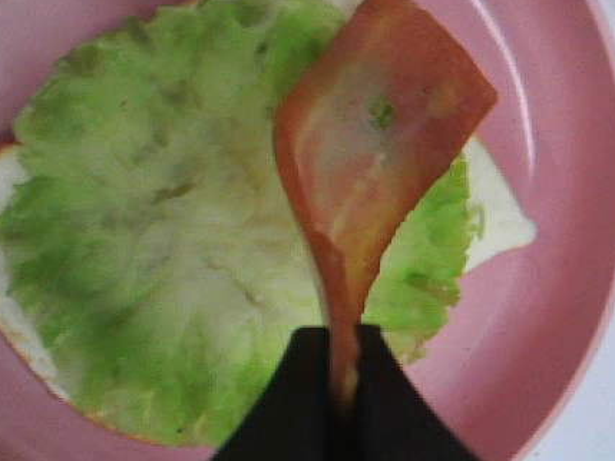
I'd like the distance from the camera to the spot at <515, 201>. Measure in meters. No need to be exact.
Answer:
approximately 0.20 meters
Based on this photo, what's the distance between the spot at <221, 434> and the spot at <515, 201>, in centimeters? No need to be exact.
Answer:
approximately 10 centimeters
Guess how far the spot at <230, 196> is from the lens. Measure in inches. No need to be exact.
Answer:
approximately 7 inches
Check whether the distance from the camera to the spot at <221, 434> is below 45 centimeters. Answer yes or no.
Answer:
yes
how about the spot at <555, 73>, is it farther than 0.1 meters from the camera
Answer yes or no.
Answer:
yes
